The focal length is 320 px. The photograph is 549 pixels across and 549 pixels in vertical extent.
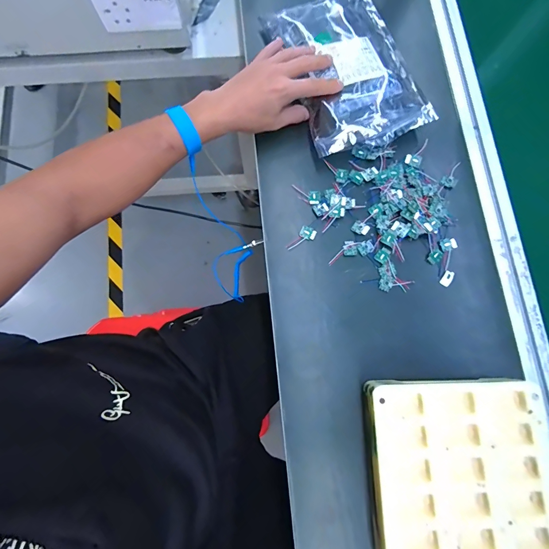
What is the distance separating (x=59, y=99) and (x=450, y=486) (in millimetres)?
1652

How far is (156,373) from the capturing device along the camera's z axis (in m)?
0.416

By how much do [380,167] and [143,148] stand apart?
30.4 centimetres

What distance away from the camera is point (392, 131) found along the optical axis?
453 millimetres

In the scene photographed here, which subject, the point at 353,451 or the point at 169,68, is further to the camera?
the point at 169,68

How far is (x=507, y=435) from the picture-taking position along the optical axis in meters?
0.341

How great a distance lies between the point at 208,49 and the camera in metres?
0.599

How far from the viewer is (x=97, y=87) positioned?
4.030 ft

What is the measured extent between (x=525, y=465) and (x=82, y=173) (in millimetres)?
548

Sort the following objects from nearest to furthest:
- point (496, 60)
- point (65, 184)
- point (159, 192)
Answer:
point (65, 184), point (496, 60), point (159, 192)

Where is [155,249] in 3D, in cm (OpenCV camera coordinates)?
(-43.9, -9.4, 119.9)

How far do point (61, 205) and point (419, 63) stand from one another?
2.365 feet

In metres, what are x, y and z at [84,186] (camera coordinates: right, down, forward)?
(-0.199, -0.092, 0.339)

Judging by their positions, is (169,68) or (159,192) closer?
(169,68)

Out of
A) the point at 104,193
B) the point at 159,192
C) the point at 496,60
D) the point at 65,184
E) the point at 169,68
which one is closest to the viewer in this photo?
the point at 65,184

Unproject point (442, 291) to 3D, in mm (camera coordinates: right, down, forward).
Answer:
(216, 21, 418)

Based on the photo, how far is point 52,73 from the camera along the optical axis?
610mm

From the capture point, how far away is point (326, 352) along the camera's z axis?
1.349 ft

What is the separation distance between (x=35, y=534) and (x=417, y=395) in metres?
0.329

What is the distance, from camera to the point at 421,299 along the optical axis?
1.368ft

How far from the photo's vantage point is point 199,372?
1.582 feet

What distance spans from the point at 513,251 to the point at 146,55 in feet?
2.202

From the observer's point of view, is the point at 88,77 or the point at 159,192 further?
the point at 159,192
